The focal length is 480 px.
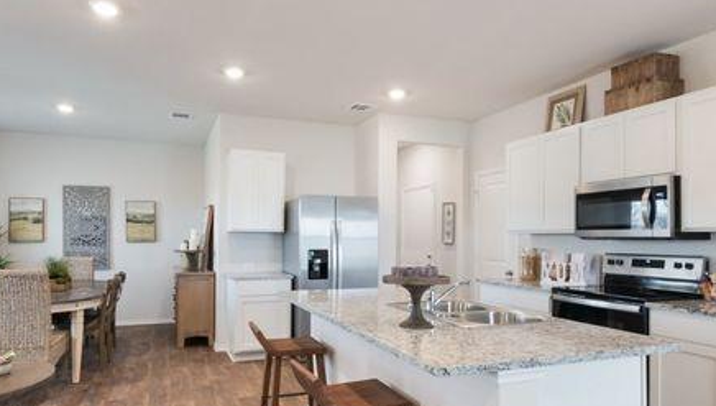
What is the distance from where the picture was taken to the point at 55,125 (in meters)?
5.84

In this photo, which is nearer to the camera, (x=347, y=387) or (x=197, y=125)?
(x=347, y=387)

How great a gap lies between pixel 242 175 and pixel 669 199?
12.4 ft

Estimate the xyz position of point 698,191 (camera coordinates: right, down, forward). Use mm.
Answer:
(2099, -63, 3134)

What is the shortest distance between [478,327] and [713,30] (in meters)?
2.76

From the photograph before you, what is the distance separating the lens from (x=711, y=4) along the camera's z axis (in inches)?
119

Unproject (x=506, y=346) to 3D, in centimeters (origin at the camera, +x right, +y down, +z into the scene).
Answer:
(54, 52, 176)

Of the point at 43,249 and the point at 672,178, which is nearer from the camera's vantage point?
the point at 672,178

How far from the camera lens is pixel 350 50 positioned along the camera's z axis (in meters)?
3.57

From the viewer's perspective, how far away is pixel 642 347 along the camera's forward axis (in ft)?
5.84

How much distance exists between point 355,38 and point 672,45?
2.24 meters

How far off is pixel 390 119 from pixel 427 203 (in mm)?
1793

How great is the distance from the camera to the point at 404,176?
743cm

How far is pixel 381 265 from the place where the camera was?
538cm

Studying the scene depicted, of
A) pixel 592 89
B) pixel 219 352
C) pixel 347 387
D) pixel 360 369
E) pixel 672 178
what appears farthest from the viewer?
pixel 219 352

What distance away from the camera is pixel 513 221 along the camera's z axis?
4.57m

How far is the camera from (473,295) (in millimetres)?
5483

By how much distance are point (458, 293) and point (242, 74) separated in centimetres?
332

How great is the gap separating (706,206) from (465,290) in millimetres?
2869

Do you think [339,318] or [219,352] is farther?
[219,352]

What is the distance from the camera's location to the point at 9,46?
335 centimetres

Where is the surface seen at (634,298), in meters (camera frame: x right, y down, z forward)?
(1.73, 0.61, 3.11)

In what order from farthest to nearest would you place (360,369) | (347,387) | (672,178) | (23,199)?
(23,199) > (672,178) > (360,369) > (347,387)
